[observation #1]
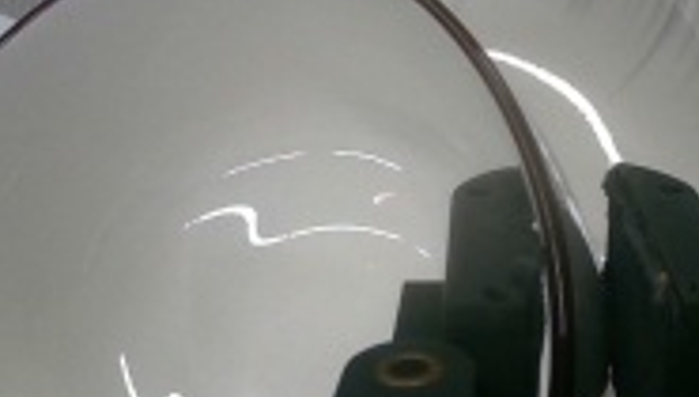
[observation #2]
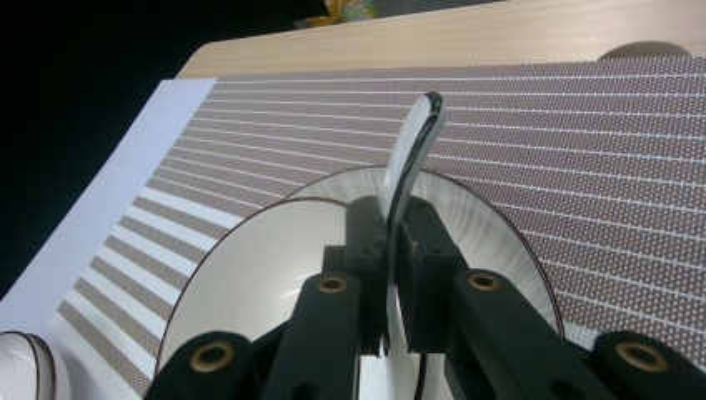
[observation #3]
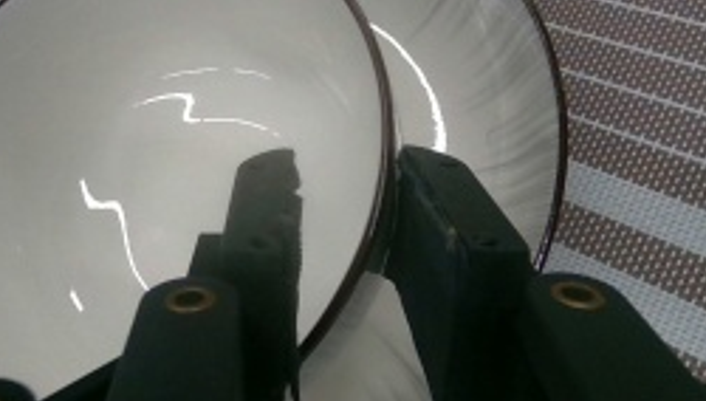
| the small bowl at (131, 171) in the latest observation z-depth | 18cm. |
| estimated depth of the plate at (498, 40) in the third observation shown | 16cm. |
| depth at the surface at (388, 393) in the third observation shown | 14cm. |
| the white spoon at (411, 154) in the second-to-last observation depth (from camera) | 9cm. |
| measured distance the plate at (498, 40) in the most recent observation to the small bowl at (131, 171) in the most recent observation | 11cm. |
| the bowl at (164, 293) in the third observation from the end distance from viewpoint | 18cm. |
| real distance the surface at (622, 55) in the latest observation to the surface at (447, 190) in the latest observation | 11cm. |
